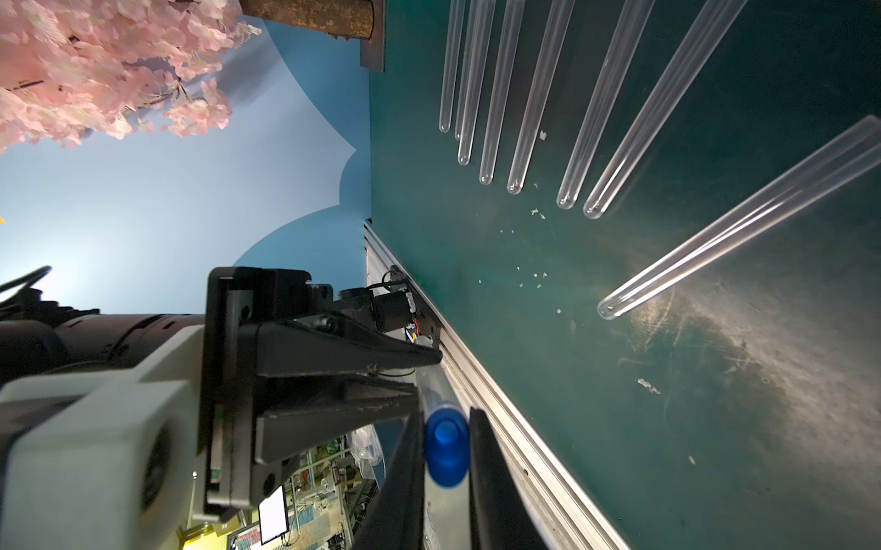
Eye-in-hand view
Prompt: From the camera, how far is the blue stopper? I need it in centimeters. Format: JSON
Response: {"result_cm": 8.1}

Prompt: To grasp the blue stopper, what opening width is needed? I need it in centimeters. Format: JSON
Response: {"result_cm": 1.2}

